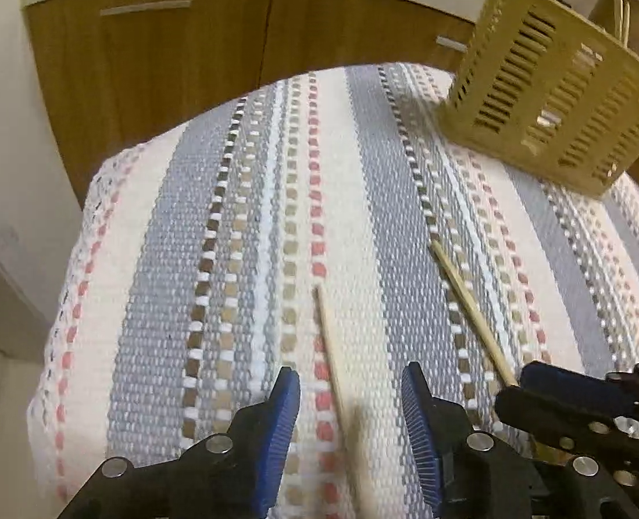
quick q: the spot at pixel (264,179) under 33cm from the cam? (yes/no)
Yes

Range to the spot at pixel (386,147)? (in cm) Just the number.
24.5

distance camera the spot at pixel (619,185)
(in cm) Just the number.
30.4

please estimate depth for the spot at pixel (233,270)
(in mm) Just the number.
170

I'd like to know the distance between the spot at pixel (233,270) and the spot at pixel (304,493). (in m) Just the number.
0.106

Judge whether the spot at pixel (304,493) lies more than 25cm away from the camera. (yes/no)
No

